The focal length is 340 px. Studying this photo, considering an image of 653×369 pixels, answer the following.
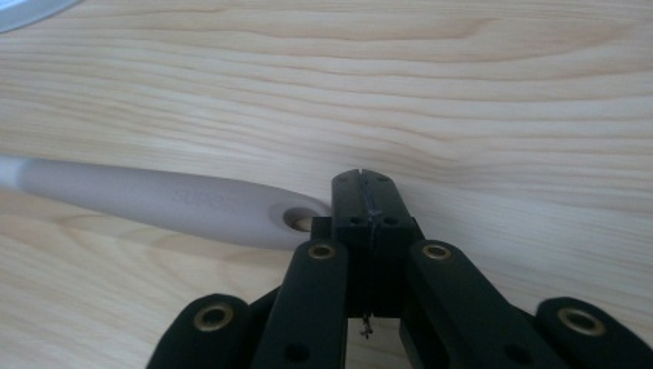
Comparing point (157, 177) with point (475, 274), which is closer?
point (475, 274)

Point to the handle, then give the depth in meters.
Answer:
(153, 200), 0.127 meters

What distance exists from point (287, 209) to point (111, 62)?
0.497 feet

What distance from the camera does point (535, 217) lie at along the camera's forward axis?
10.6 centimetres

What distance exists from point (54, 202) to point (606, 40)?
0.236 metres

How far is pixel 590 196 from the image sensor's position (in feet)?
0.348

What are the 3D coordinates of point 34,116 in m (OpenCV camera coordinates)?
(-0.148, -0.035, 0.169)

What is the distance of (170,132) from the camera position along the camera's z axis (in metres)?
0.148

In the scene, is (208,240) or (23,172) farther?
(23,172)

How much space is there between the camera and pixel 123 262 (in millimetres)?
123

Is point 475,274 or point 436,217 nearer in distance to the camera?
point 475,274

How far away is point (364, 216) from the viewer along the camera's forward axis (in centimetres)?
8.0

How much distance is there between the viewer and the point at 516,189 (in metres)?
0.111

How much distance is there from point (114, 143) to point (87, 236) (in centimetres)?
4.4

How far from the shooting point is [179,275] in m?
0.117

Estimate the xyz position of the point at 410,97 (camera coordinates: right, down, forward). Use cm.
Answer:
(3.4, -3.5, 13.5)

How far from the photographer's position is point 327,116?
5.43 inches
